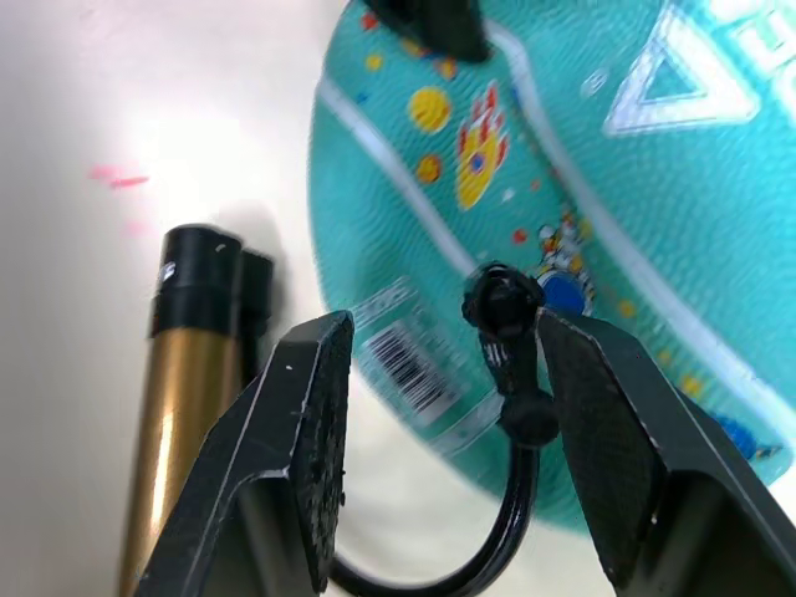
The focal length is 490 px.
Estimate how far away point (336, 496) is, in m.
0.080
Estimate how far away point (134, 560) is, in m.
0.149
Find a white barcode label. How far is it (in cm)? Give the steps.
Position in the image: (413, 372)
Edges: (384, 330), (442, 412)
Span in pixels = √((442 − 384)² + (412 − 330)²) = 100 px
Real span ≈ 3.1 cm
Distance from the camera = focal length × real span / span in pixels = 490 × 3.1 / 100 = 15.2 cm
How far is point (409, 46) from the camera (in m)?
0.141
